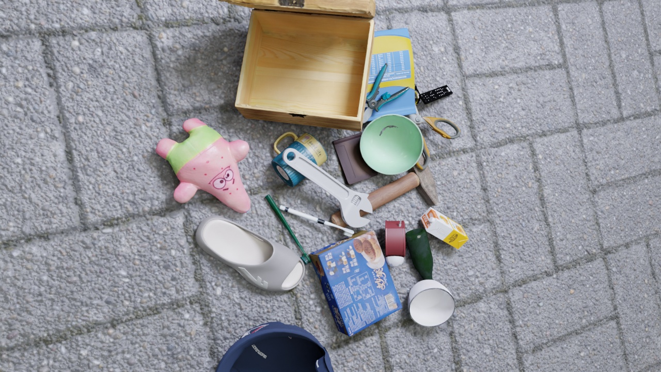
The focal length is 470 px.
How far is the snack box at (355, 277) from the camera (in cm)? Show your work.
Opposite edges: (339, 241), (371, 324)
Actual span ≈ 21.4 cm
Apparent span = √((371 − 339)² + (324 − 241)²) = 89 px
Depth = focal length × actual span ÷ apparent span = 470 × 21.4 ÷ 89 = 113.0 cm
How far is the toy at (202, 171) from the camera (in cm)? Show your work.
Opposite edges: (155, 149), (249, 149)
Actual span ≈ 20.3 cm
Apparent span = 249 − 155 = 94 px
Depth = focal length × actual span ÷ apparent span = 470 × 20.3 ÷ 94 = 101.5 cm
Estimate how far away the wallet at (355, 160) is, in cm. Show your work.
Opposite edges: (346, 136), (361, 181)
Actual span ≈ 11.7 cm
Apparent span = √((361 − 346)² + (181 − 136)²) = 47 px
Depth = focal length × actual span ÷ apparent span = 470 × 11.7 ÷ 47 = 117.0 cm
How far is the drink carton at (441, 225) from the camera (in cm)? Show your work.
Opposite edges: (421, 215), (466, 242)
Actual span ≈ 13.3 cm
Apparent span = √((466 − 421)² + (242 − 215)²) = 52 px
Depth = focal length × actual span ÷ apparent span = 470 × 13.3 ÷ 52 = 120.2 cm
